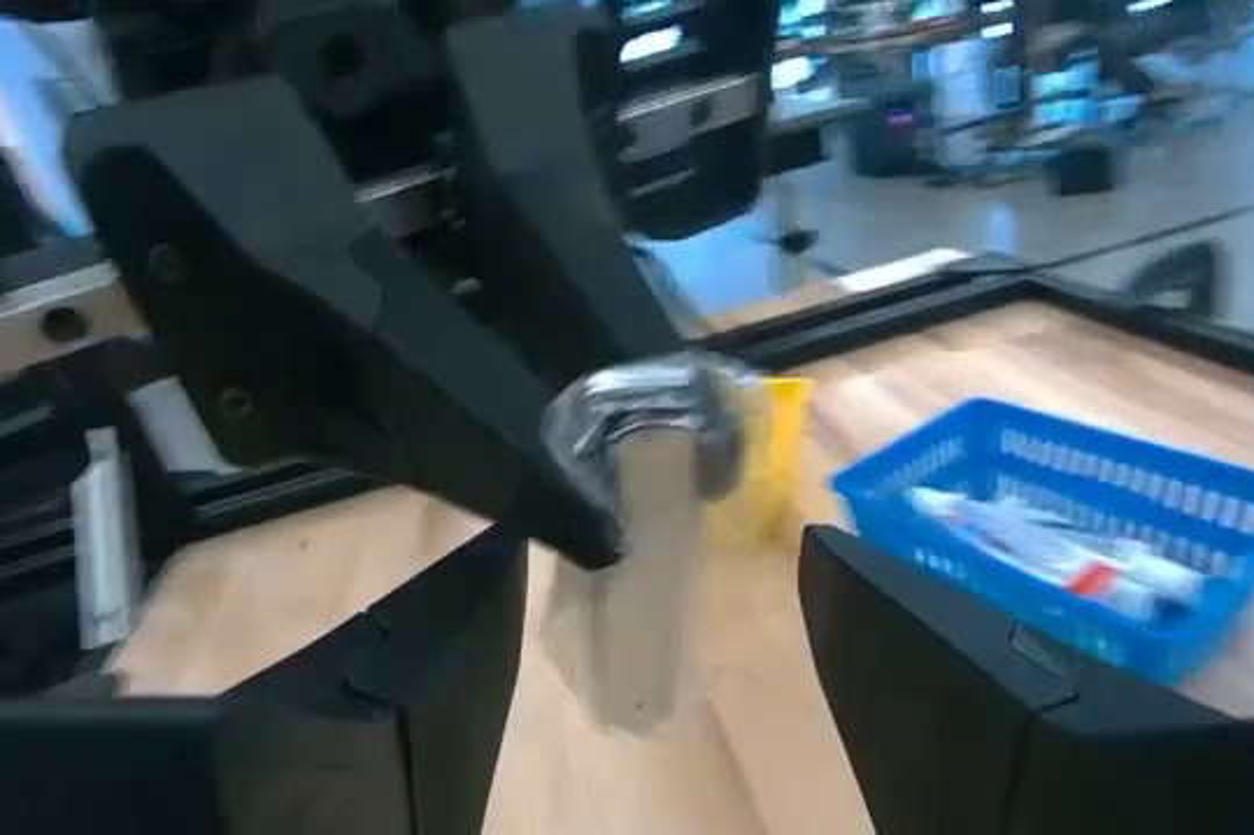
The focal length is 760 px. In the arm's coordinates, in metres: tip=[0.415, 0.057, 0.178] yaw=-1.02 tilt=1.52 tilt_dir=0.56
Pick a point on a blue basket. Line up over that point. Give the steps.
Blue basket: at (1222, 517)
Going straight down, the gripper lands at: (681, 549)
Gap right in the image ≈ 0.214 m
Gap up in the image ≈ 0.176 m
Image right, in the arm's axes = (cos(yaw), sin(yaw)) = (cos(-1.02), sin(-1.02)) = (0.523, -0.852)
Image up, in the arm's axes = (-sin(yaw), cos(yaw)) = (0.852, 0.523)
Move = gap right × image right + gap up × image up = 0.214 × (0.523, -0.852) + 0.176 × (0.852, 0.523) = (0.262, -0.090) m
Goal = tip + move = (0.415, 0.057) + (0.262, -0.090) = (0.677, -0.033) m
Length of the move = √(0.262² + (-0.090)²) = 0.277 m
Lined up before moving (within 0.02 m)? 0.277 ≥ 0.02, so no
